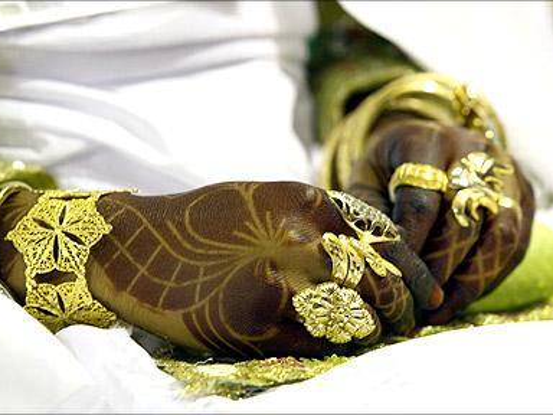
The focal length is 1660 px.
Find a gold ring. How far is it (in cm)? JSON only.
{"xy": [333, 313], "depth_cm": 58.2}
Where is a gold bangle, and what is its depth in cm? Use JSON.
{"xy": [412, 101], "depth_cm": 74.6}
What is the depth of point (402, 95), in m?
0.744
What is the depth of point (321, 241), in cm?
57.8
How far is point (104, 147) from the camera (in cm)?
69.0
